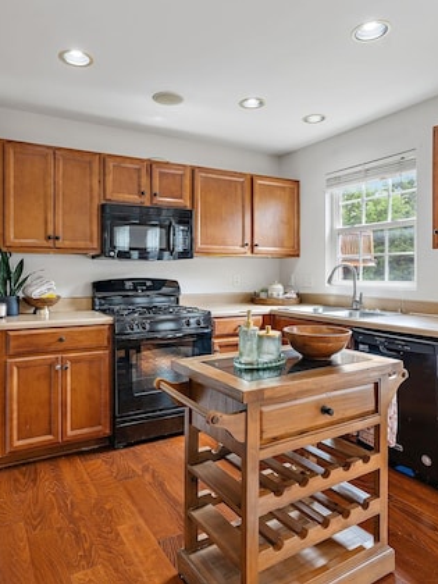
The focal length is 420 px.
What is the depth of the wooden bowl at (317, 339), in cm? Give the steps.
Edge pixels: (283, 334), (351, 334)
True size ≈ 27.0 cm
Size in the image = 351 - 283 = 68 px
Distance from the camera = focal length · true size / size in the image = 420 · 27.0 / 68 = 166.8 cm
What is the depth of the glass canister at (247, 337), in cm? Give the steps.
Edge pixels: (248, 310), (247, 364)
True size ≈ 20.1 cm
Size in the image = √((248 - 247)² + (364 - 310)²) = 54 px
Distance from the camera = focal length · true size / size in the image = 420 · 20.1 / 54 = 156.3 cm
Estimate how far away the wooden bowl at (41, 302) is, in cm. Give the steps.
Edge pixels: (22, 300), (60, 298)
True size ≈ 27.4 cm
Size in the image = √((60 - 22)² + (300 - 298)²) = 38 px
Distance from the camera = focal length · true size / size in the image = 420 · 27.4 / 38 = 302.8 cm
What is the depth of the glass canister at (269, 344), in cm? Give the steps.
Edge pixels: (269, 325), (270, 362)
True size ≈ 13.9 cm
Size in the image = √((270 - 269)² + (362 - 325)²) = 37 px
Distance from the camera = focal length · true size / size in the image = 420 · 13.9 / 37 = 157.8 cm
